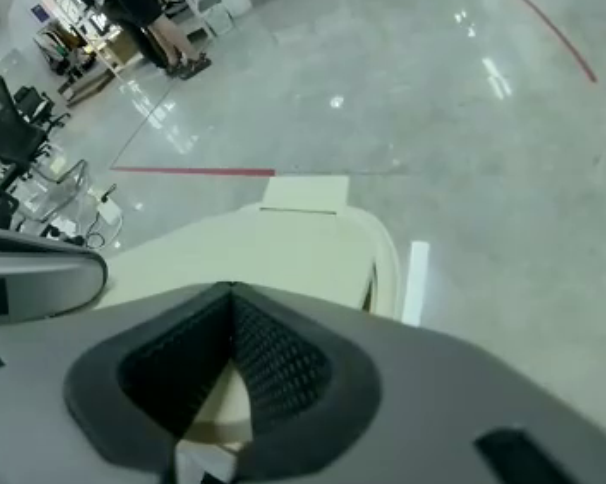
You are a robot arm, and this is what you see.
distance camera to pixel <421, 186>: 67.3 centimetres
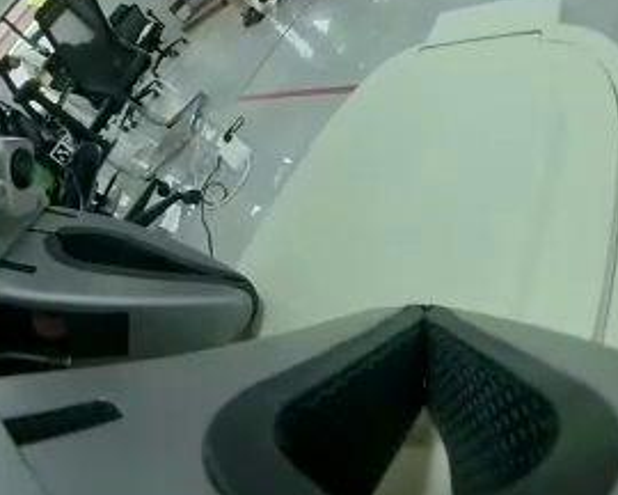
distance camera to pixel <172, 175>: 172.9 centimetres
